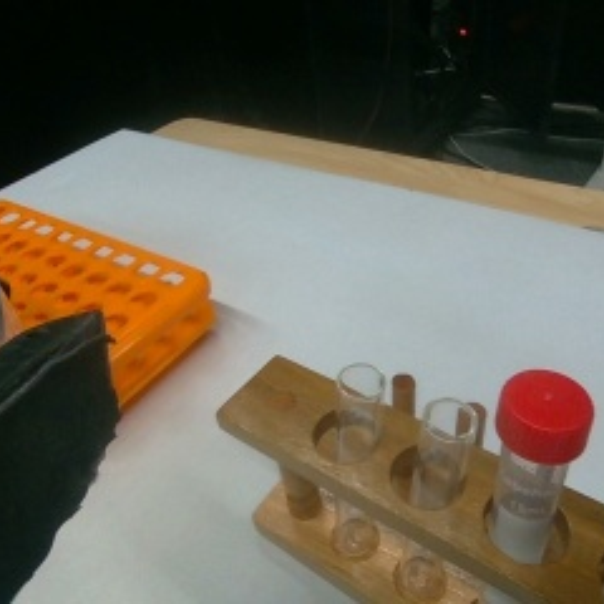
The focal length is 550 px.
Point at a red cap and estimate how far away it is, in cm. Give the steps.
Location: (547, 403)
Edges: (533, 458), (554, 373)
Size in pixels = √((554 − 533)² + (458 − 373)²) = 88 px
Real size ≈ 2.1 cm
Depth = focal length × real size / size in pixels = 550 × 2.1 / 88 = 13.1 cm
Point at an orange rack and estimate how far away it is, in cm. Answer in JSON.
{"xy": [71, 270], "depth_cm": 35.4}
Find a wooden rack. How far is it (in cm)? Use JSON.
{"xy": [280, 416], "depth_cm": 18.9}
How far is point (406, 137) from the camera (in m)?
1.695
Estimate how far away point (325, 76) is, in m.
1.568
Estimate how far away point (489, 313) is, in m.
0.343
